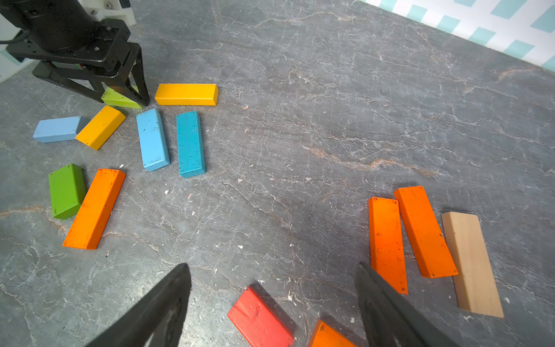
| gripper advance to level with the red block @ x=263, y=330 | 36 mm |
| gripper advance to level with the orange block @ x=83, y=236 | 99 mm |
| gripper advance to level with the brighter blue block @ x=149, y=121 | 216 mm |
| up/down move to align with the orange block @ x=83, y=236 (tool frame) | down by 75 mm |
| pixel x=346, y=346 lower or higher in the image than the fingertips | lower |
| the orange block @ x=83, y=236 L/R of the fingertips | left |
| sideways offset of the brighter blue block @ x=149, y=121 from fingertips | left by 181 mm |
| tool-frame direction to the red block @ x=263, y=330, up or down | down |
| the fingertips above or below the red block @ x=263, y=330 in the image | above |
